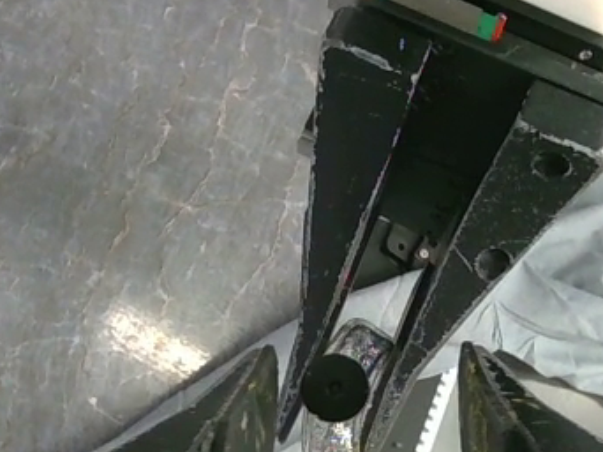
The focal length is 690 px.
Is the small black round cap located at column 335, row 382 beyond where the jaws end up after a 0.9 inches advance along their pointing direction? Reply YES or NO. NO
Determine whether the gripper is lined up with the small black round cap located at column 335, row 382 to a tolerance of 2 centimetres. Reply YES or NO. NO
